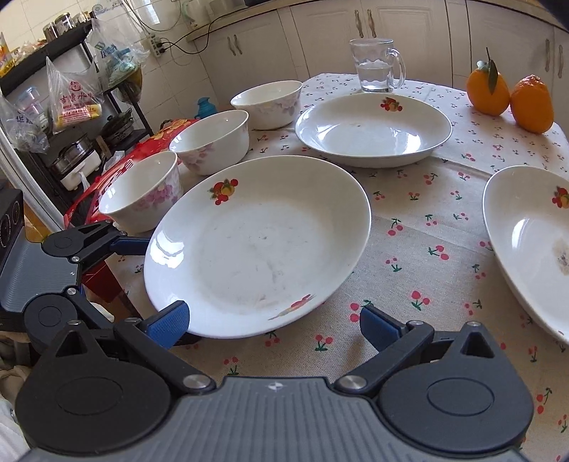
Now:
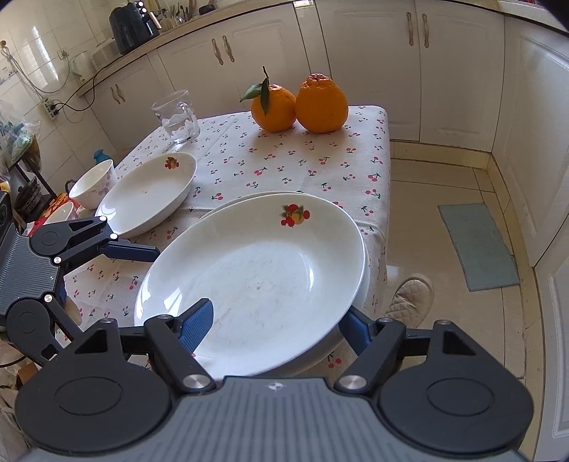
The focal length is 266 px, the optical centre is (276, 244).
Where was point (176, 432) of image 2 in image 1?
on the gripper
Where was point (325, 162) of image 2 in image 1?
[548, 161]
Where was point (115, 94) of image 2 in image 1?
[232, 45]
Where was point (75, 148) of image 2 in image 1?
[177, 91]
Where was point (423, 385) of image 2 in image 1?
on the gripper
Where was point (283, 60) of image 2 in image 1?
[426, 49]
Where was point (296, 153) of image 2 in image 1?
[519, 142]
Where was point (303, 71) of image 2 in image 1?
[444, 66]
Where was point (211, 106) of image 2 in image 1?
hidden
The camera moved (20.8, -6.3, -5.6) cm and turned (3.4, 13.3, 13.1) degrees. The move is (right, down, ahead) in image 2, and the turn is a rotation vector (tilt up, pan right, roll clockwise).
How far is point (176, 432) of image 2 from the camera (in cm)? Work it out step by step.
Match in image 1: it moves with the camera, so can't triangulate
Estimated depth: about 3.7 cm
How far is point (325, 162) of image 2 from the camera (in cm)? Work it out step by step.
Match in image 1: (548, 161)
Lens distortion: too large to triangulate
Estimated depth: about 32.8 cm
